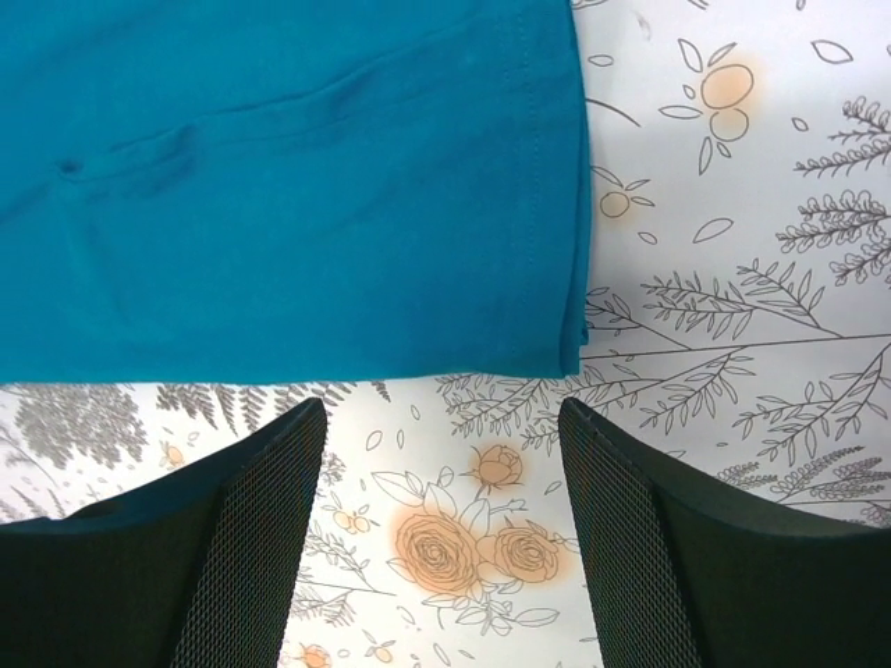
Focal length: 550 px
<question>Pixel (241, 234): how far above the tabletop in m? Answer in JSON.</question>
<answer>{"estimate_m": 0.000}</answer>
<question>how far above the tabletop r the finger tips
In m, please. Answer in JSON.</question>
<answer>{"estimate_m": 0.055}</answer>
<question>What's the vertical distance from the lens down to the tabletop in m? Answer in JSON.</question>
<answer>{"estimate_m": 0.180}</answer>
